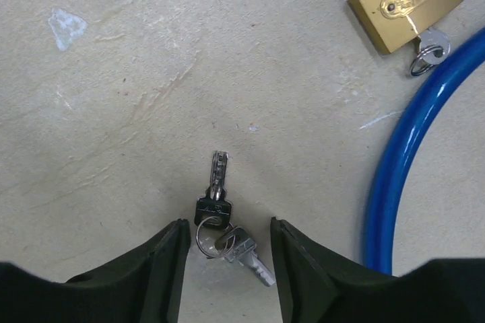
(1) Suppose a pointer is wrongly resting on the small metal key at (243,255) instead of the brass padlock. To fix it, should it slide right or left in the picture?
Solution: right
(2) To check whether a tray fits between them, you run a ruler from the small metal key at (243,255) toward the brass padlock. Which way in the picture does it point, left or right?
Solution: right
